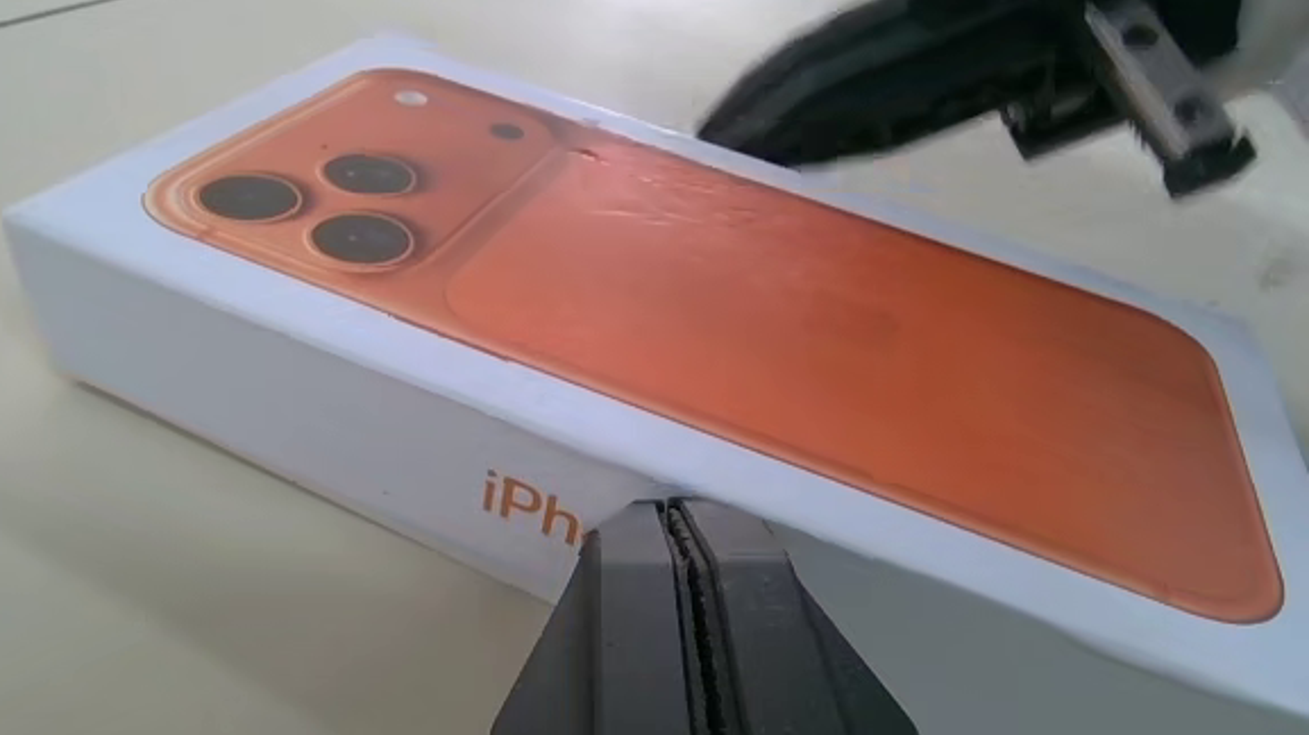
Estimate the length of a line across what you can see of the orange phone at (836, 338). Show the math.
Physical size ≈ 16.6 cm
Edges: (261, 125), (1256, 494)
Size in pixels = sqrt((1256 - 261)^2 + (494 - 125)^2) = 1061 px
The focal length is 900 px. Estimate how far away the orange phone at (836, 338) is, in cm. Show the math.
Depth = focal length * physical size / size in pixels = 900 * 16.6 / 1061 = 14.1 cm
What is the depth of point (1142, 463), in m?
0.122
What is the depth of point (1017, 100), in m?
0.186
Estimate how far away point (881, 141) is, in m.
0.196
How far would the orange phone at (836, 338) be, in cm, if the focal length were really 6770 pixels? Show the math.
Depth = focal length * physical size / size in pixels = 6770 * 16.6 / 1061 = 105.9 cm
